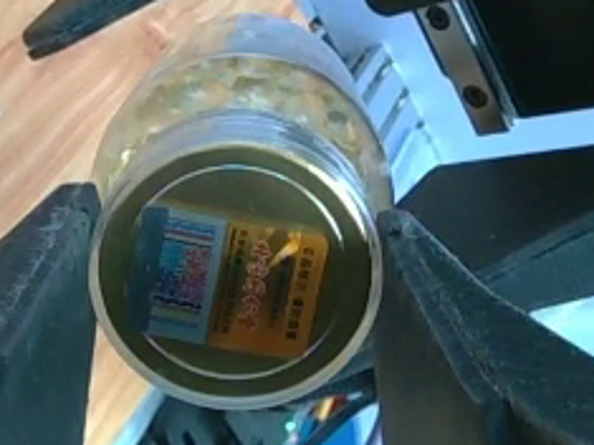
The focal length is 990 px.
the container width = 3.6cm.
